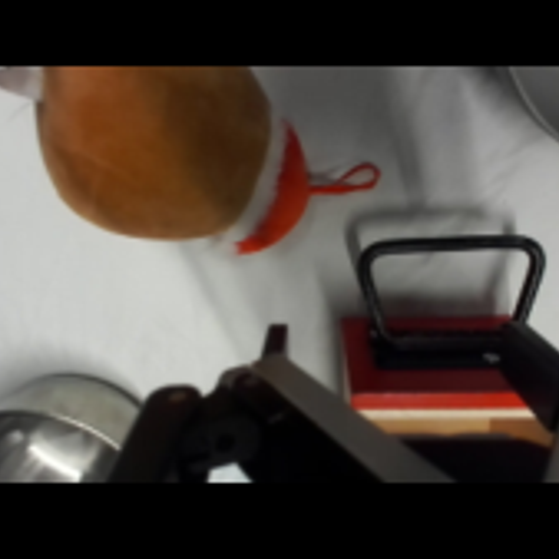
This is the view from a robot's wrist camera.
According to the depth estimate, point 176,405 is 10 centimetres from the camera.
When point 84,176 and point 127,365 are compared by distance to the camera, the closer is point 84,176.
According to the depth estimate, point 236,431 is 10 centimetres from the camera.
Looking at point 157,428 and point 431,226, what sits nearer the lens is point 157,428.
